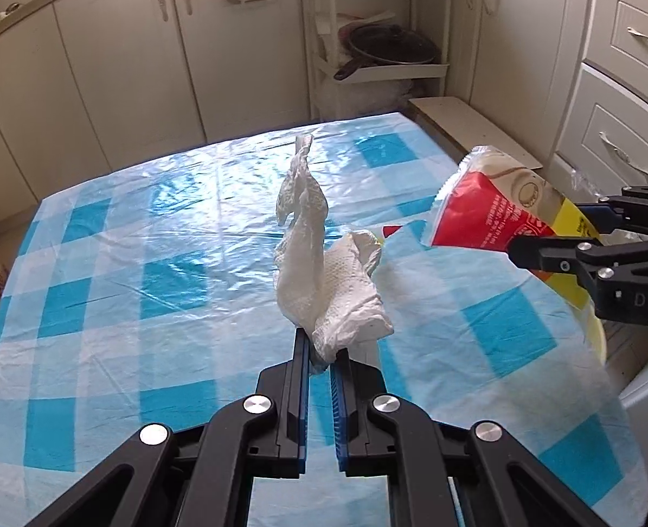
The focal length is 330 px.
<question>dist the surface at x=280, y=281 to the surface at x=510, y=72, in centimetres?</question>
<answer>The distance is about 82.3 centimetres.</answer>
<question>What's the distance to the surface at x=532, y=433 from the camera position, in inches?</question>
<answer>Approximately 5.9 inches.</answer>
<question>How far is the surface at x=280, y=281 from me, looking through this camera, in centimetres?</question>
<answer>Close to 11.4 centimetres.</answer>
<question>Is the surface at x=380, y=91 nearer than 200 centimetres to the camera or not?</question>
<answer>Yep.</answer>
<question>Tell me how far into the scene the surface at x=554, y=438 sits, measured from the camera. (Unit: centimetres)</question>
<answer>I'd estimate 14.4 centimetres.</answer>
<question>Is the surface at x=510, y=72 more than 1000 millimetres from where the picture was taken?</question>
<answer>Nope.</answer>
